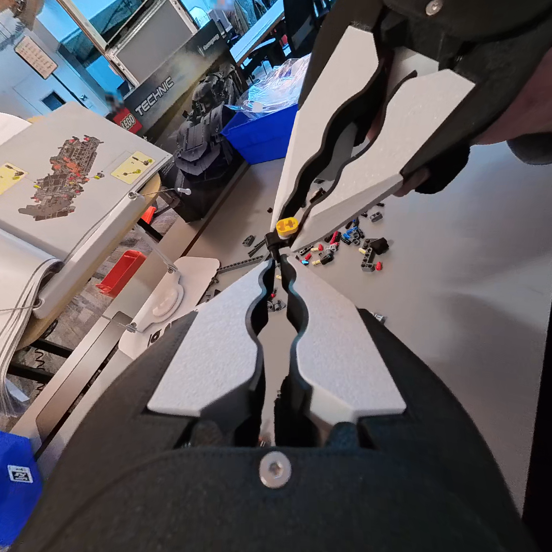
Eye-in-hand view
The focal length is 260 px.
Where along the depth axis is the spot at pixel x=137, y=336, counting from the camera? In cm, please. 49.4
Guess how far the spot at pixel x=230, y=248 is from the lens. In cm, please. 51.5
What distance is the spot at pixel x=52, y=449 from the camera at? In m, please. 0.432
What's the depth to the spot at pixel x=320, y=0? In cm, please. 257.1
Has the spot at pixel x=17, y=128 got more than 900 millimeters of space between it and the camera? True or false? false
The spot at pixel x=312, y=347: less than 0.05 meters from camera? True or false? false
